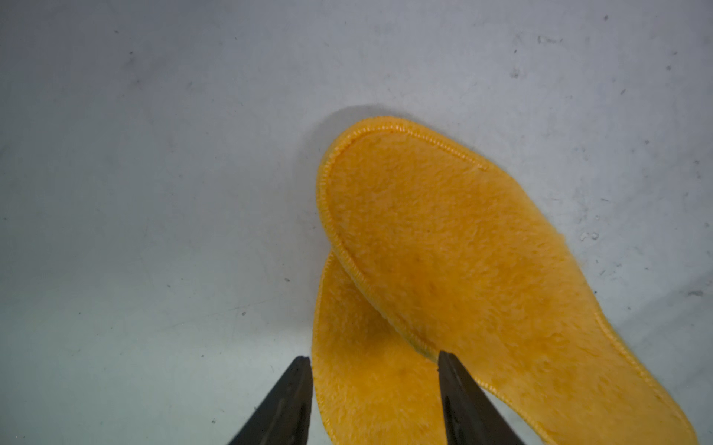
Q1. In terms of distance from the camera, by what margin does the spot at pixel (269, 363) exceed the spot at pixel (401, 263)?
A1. 0.024 meters

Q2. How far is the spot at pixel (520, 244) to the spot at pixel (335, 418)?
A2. 0.108 meters

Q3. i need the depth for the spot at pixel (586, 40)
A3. 0.099 meters

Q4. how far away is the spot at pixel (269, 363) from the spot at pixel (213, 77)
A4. 0.126 meters

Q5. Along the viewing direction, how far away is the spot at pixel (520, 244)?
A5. 0.102 meters

